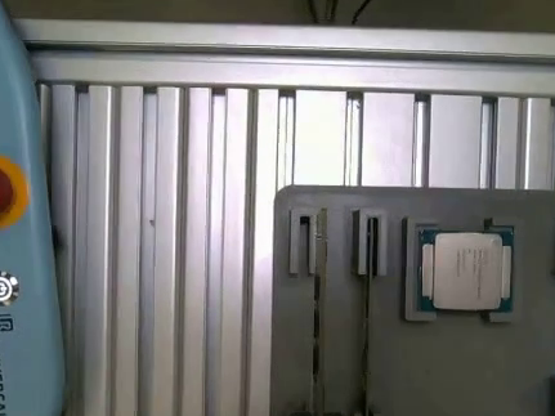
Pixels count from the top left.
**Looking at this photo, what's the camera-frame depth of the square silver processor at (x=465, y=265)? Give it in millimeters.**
I'd say 275 millimeters.

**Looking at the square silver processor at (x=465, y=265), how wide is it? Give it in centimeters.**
That'd be about 4.9 centimeters.

